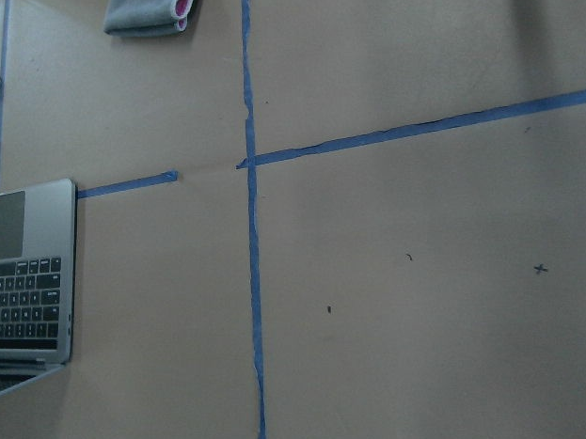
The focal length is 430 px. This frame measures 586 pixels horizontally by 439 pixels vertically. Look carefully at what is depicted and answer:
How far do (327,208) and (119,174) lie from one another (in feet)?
0.851

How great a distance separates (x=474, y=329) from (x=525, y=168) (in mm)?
128

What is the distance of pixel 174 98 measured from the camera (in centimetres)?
48.4

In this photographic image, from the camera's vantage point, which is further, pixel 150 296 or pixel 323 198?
pixel 150 296

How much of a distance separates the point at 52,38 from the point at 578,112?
0.625m

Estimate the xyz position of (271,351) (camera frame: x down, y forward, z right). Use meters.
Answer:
(0.120, 0.396, -0.020)

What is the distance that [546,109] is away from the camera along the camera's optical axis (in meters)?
0.331

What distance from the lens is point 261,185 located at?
1.391ft

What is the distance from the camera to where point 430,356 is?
34.0cm

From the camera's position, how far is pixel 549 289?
314 mm

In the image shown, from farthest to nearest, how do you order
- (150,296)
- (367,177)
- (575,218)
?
(150,296), (367,177), (575,218)

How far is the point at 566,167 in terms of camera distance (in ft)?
1.050

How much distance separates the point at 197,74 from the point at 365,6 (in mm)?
191

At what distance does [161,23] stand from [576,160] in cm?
42.4

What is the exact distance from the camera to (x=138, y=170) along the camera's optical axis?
19.34 inches

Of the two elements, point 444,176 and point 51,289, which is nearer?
point 444,176

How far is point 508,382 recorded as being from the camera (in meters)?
0.317

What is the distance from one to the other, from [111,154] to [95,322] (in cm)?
19.4

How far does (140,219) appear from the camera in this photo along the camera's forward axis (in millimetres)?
480

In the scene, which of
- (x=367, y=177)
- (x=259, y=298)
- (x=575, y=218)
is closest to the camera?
(x=575, y=218)

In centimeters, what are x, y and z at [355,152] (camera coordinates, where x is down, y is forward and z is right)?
(-6.0, 38.9, 5.6)

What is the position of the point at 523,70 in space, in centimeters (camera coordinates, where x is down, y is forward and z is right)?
(-11.8, 34.1, 18.1)
